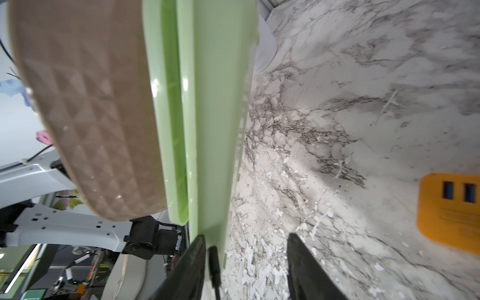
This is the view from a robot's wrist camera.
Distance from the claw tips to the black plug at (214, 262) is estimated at 18 mm.
